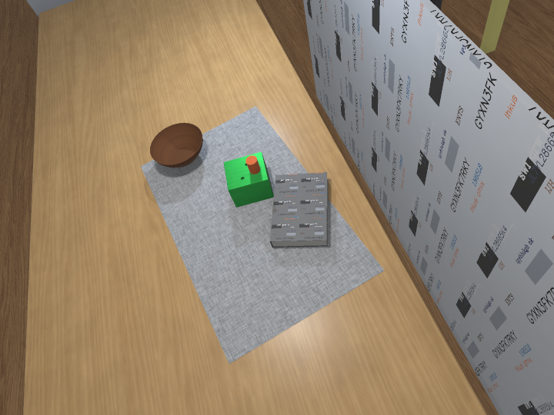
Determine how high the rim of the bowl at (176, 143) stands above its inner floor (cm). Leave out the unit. 5.0
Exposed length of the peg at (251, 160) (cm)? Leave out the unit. 3.3
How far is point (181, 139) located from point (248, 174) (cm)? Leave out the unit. 26.7
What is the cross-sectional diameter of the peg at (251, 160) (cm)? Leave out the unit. 2.5
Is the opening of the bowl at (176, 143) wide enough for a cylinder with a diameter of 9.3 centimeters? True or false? True.
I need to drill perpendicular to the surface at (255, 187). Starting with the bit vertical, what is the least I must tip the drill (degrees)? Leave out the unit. 89
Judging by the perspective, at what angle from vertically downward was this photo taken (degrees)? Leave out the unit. 34
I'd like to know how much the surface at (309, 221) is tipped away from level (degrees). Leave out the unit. 0
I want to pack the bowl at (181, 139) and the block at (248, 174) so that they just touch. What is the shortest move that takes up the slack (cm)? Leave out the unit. 8.8
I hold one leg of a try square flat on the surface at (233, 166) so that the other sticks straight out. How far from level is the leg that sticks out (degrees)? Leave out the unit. 90
